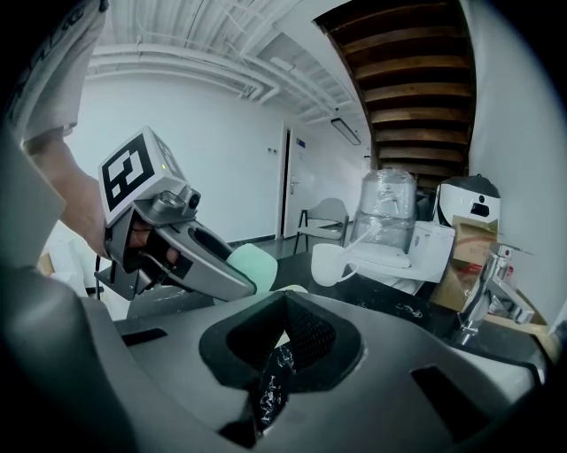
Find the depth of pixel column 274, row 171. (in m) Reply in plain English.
About 2.15 m from the camera.

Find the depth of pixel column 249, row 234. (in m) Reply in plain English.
About 2.14 m from the camera.

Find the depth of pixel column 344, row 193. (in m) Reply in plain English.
About 3.61 m from the camera.

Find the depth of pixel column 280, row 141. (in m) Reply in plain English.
About 2.08 m from the camera.

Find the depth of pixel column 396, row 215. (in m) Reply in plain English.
About 0.95 m from the camera.

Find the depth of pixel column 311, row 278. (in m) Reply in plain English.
About 0.33 m from the camera.

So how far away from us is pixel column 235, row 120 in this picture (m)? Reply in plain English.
Looks like 1.54 m.

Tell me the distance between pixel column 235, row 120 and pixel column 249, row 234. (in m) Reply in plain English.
They're about 1.73 m apart.

